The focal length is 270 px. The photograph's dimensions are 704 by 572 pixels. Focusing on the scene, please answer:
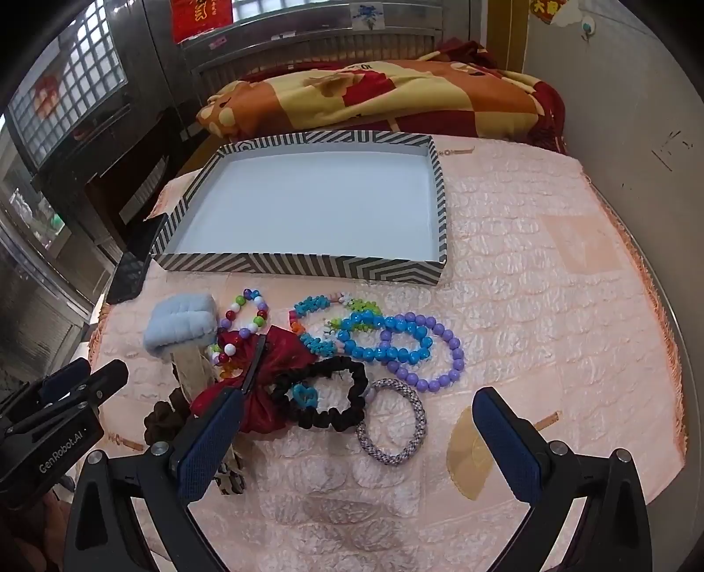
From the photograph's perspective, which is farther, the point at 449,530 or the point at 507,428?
the point at 449,530

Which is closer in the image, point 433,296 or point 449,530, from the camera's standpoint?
point 449,530

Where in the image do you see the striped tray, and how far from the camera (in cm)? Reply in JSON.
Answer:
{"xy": [307, 263], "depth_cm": 23.3}

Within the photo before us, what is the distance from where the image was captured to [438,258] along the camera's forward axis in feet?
0.771

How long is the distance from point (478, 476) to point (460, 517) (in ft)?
0.112

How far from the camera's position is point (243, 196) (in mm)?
327

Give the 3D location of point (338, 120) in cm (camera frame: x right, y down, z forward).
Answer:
(-2.5, -29.3, 34.3)

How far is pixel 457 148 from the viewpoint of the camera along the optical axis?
337 millimetres

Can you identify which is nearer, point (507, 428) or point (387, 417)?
point (507, 428)

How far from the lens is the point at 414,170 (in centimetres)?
32.4

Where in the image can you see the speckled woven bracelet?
[391, 422]

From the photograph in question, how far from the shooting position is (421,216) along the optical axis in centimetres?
27.9

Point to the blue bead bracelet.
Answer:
(387,339)

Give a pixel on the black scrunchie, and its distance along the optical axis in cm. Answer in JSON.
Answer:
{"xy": [320, 396], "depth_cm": 19.8}

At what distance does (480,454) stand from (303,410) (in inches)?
5.29

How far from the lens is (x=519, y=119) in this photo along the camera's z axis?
11.95 inches

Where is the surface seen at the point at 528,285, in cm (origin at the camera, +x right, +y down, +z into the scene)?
(17.4, -2.6, 23.2)

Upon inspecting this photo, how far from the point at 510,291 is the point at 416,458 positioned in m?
0.173

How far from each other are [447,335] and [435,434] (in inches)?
3.10

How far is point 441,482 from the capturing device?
15.9 cm

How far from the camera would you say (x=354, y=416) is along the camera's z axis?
0.178 m
